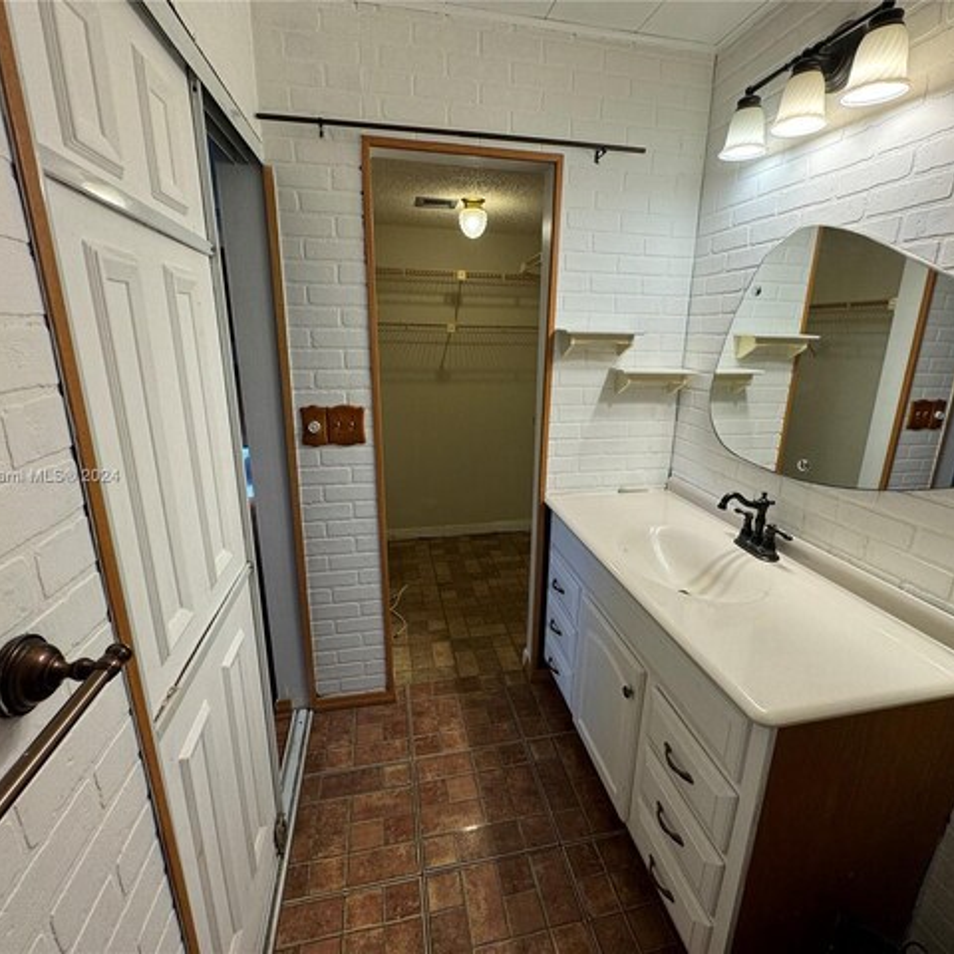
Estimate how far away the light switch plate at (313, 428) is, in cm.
177.9
